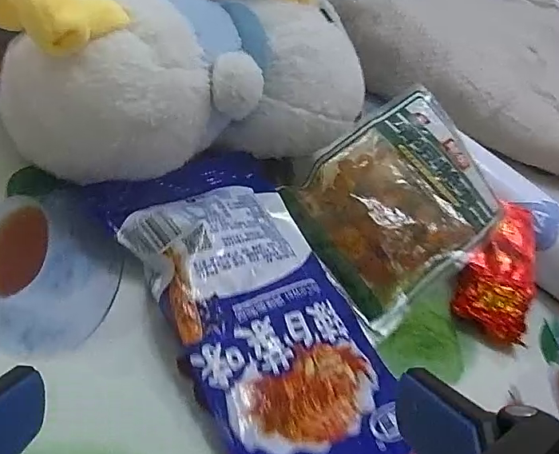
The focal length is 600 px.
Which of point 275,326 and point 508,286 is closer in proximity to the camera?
point 275,326

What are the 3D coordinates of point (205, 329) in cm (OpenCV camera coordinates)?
(-3.1, 4.3, 24.9)

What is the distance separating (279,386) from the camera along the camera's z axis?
24.7cm

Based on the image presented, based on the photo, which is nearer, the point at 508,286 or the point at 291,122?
the point at 291,122

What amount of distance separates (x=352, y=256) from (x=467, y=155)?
127mm

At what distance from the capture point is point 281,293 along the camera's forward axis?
0.280 meters

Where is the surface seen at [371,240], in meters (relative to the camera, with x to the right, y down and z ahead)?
(0.051, 0.007, 0.327)

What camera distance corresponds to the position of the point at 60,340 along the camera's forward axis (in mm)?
221

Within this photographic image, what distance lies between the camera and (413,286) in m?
0.326

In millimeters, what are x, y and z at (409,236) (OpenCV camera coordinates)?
(74, 5, 334)

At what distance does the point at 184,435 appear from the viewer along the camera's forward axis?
218 millimetres

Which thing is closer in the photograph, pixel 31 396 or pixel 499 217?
pixel 31 396

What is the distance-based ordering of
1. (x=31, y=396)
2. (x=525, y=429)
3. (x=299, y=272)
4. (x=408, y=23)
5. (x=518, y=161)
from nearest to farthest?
(x=525, y=429), (x=31, y=396), (x=299, y=272), (x=408, y=23), (x=518, y=161)

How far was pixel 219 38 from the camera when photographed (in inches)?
10.61

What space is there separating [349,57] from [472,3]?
394 mm

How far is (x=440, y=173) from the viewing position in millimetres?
364

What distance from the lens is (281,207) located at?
32.7 centimetres

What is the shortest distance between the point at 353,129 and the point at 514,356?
177mm

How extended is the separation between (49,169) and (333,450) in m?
0.177

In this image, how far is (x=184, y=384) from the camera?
23.6 centimetres

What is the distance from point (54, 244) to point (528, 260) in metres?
0.295

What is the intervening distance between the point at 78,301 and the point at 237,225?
86mm

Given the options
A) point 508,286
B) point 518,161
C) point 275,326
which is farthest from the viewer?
point 518,161
